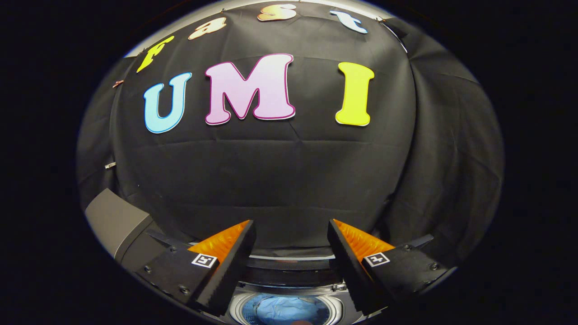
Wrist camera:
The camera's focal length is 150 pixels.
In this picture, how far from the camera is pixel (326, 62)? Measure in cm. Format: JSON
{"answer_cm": 41.7}
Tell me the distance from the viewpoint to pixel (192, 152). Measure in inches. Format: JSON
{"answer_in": 21.0}
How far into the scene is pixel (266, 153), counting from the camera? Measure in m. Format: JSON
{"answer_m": 0.545}
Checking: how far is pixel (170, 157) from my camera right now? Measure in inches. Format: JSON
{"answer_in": 21.2}
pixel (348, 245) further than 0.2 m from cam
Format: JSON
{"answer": false}
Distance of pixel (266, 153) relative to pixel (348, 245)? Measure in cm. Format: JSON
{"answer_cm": 49.3}
